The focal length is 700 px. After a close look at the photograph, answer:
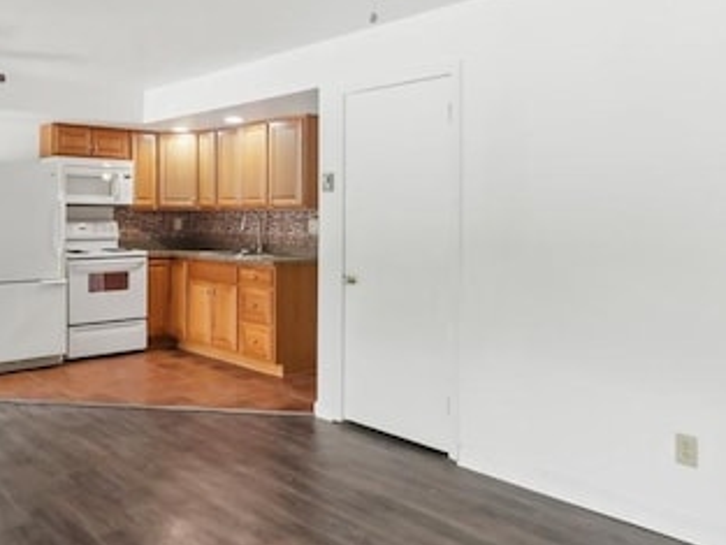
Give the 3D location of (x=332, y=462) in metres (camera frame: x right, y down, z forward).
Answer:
(-0.18, 0.97, 3.77)

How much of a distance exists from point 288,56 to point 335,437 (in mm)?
2479

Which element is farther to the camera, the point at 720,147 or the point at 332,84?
the point at 332,84

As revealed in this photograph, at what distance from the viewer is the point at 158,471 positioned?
3.45 metres

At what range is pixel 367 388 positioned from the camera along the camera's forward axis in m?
4.33

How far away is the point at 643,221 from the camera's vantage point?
10.5 feet

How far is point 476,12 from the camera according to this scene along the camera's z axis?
11.9ft

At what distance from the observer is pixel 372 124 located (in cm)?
414

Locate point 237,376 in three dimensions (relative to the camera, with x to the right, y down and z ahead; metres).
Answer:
(-1.00, 0.81, 5.49)

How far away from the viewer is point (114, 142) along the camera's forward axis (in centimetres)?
613

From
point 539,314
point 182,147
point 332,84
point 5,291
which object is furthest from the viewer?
point 182,147

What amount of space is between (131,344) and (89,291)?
656 mm

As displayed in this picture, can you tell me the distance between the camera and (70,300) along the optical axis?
18.3 ft

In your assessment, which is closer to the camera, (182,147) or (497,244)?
(497,244)

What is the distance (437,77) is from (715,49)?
130cm

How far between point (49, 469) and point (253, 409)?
1.51 m

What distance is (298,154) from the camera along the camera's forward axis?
17.8 feet

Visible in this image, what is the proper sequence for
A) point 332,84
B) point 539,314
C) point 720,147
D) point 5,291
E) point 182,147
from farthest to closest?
1. point 182,147
2. point 5,291
3. point 332,84
4. point 539,314
5. point 720,147

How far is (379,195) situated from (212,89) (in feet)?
6.67

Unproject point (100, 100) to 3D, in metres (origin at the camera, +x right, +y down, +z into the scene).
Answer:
(-2.31, -1.51, 5.80)

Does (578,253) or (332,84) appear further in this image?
(332,84)

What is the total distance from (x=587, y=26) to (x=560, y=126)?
1.48 ft

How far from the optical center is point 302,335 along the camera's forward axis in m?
5.73
